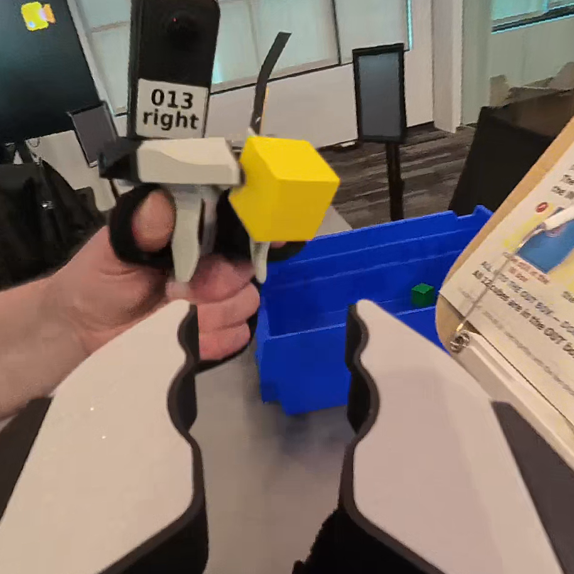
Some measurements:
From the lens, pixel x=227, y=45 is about 479.7 centimetres away.
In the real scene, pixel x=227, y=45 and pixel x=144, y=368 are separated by 519.3 centimetres, point to point.
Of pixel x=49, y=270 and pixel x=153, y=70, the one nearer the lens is pixel x=153, y=70.
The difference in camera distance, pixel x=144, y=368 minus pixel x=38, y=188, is -203.3 centimetres.
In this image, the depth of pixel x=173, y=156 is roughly 18.9 centimetres.
